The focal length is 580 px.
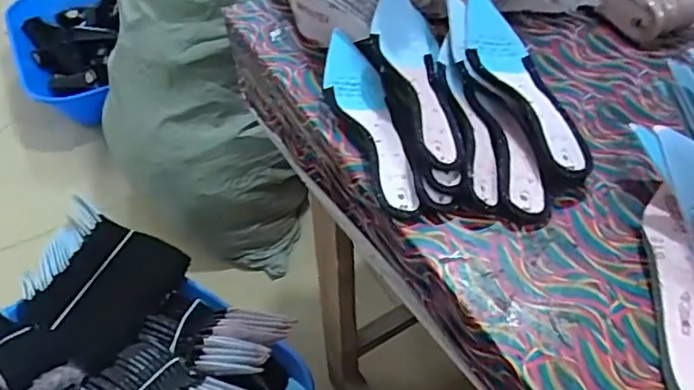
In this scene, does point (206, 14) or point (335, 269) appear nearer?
point (335, 269)

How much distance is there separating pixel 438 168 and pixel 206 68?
72.9 cm

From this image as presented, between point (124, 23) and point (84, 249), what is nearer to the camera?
point (84, 249)

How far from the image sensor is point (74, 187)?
4.833 feet

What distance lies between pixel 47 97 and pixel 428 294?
4.667 feet

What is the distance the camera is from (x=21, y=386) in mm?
833

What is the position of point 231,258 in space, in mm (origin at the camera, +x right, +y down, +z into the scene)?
(-257, 141, 1280)

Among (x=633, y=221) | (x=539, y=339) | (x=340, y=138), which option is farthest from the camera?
(x=340, y=138)

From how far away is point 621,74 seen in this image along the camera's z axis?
2.069ft

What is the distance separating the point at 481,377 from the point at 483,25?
13.98 inches

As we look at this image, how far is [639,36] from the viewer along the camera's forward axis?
661 millimetres

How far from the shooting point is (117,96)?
120.2 centimetres

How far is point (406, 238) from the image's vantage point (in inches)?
19.65

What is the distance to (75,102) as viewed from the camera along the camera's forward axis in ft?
5.130

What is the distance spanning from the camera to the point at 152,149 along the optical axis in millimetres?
1138

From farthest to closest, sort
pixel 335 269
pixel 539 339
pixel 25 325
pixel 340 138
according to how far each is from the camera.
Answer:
pixel 25 325
pixel 335 269
pixel 340 138
pixel 539 339

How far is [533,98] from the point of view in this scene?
1.827ft

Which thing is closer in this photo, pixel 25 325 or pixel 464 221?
pixel 464 221

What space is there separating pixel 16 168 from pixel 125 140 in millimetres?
560

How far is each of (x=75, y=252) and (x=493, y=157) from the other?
0.794m

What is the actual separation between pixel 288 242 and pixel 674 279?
0.931 metres

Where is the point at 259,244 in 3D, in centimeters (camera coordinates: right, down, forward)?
(-19.2, 10.9, 126.9)

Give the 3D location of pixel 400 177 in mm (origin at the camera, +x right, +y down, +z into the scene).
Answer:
(49, -16, 531)
